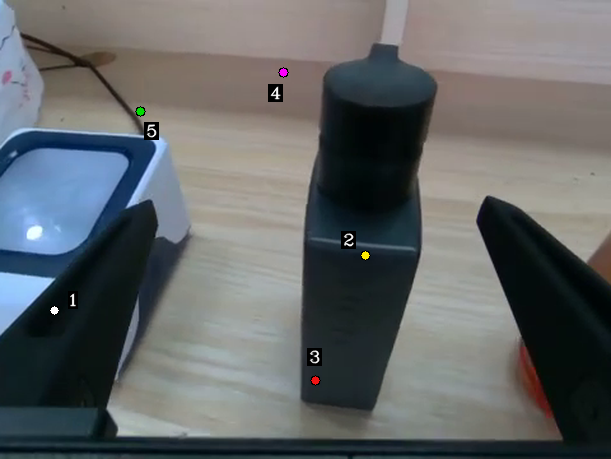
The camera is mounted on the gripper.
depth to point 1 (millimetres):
81
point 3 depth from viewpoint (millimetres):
180
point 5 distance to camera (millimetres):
404
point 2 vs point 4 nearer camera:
point 2
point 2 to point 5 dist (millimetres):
356
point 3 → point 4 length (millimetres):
373
